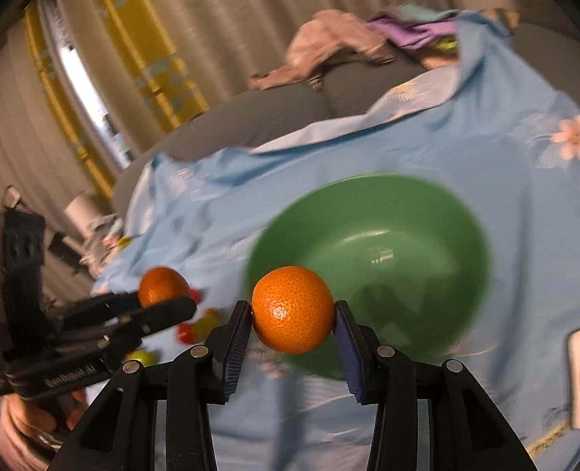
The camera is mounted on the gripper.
(1) What's the z-distance of point (458, 255) from the camera? Tell me briefly.
Solution: Close to 18.3 centimetres.
(2) please estimate depth for point (126, 119)
Tell me briefly.
Solution: Depth: 80.5 centimetres.
(3) Let me know the depth of point (459, 118). Tell me briefly.
Solution: Maybe 36.2 centimetres.
(4) depth of point (365, 128)
Tell me briefly.
Solution: It's roughly 47.3 centimetres from the lens.
(5) Can you tell how far point (426, 283) is from the camera? Tell me briefly.
Solution: The depth is 20.6 centimetres.
